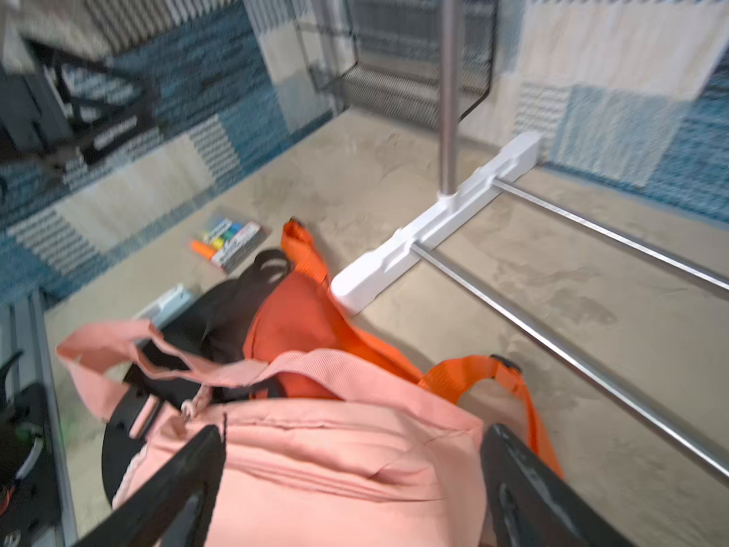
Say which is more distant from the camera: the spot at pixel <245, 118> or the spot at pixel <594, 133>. Looks like the spot at pixel <245, 118>.
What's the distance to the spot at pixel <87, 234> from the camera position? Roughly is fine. Approximately 55 cm.
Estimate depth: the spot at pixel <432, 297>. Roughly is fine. Approximately 39 cm.
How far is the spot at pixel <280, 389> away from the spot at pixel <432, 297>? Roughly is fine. My estimate is 21 cm.
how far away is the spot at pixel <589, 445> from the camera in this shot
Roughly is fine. Roughly 28 cm from the viewpoint.
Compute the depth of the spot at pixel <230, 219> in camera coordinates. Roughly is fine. It's roughly 56 cm from the lens.
